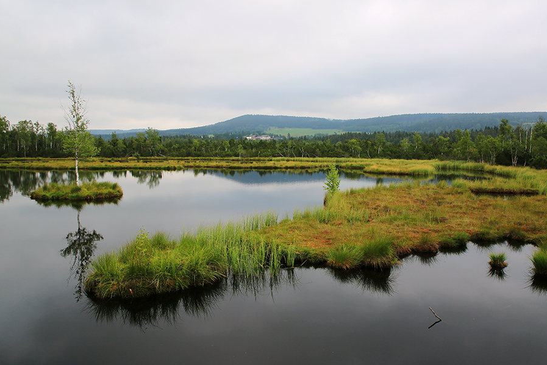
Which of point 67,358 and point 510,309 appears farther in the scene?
point 510,309

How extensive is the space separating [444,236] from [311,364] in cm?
767

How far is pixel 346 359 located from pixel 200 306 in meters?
3.31

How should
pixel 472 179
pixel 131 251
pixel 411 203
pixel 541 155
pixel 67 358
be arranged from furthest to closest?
pixel 541 155, pixel 472 179, pixel 411 203, pixel 131 251, pixel 67 358

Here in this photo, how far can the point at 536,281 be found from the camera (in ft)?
24.8

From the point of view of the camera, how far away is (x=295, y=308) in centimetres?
668

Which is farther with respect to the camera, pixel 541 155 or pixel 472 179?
pixel 541 155

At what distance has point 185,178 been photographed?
33640mm

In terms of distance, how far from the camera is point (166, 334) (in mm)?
5882

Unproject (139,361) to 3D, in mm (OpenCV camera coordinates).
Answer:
(-2232, 2995, 5203)

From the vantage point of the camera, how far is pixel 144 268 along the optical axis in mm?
7366

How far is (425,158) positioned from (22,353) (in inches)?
2868

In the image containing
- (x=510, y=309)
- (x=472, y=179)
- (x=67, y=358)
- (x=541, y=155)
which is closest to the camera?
(x=67, y=358)

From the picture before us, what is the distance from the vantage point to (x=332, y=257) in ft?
28.6

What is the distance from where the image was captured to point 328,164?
5087cm

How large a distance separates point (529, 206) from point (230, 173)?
30.7 metres

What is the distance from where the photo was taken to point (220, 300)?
23.0ft

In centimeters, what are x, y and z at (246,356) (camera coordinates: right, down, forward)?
(-45, 297, 522)

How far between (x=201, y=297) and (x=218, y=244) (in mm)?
2248

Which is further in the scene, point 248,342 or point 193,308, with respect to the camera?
point 193,308

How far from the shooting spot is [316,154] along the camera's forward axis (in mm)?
76808

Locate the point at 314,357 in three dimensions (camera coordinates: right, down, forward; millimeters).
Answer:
(693, 2952, 5122)

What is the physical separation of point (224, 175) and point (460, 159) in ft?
152
